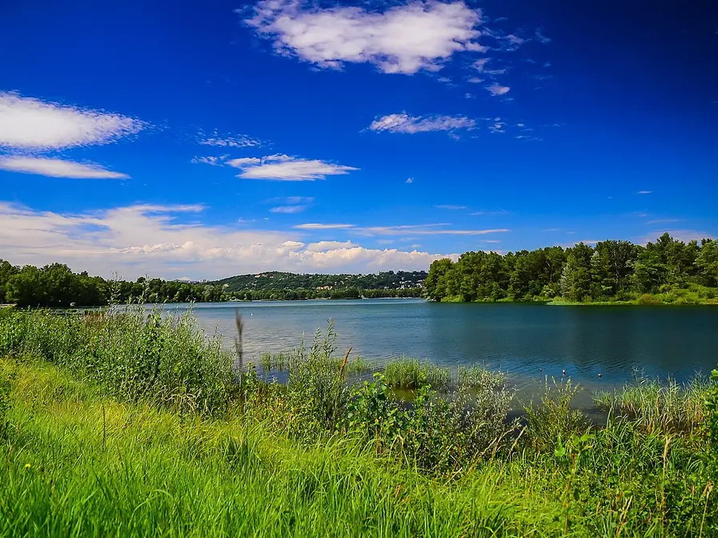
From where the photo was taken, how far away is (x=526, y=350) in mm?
28398

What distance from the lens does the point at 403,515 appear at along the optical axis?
321 centimetres

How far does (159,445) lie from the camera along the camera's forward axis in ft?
14.2

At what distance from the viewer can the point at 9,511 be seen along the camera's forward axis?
2446 mm

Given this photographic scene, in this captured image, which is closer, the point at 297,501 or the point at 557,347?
the point at 297,501

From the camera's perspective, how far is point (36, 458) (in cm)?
349

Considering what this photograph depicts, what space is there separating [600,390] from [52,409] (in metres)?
16.6

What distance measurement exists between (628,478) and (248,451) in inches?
168

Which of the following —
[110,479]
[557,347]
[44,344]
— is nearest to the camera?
[110,479]

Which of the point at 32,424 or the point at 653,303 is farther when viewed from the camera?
the point at 653,303

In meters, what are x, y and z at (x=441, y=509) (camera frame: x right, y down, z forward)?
(0.57, 1.67, 3.34)

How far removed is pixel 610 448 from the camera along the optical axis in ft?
21.9

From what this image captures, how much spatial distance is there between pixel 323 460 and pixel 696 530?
327 cm

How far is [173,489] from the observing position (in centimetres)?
315

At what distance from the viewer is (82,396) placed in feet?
25.4

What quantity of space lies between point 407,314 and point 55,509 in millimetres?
69745

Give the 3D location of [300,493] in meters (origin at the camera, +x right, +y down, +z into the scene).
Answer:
(-0.43, 1.66, 3.55)

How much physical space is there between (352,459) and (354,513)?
5.21 feet

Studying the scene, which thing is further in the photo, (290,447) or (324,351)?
(324,351)

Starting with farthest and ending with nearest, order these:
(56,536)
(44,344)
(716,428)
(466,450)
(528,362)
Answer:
(528,362), (44,344), (466,450), (716,428), (56,536)

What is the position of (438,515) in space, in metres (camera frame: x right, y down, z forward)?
(0.53, 1.66, 3.26)

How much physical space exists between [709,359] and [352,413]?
78.5ft

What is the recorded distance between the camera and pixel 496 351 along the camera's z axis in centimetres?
2830
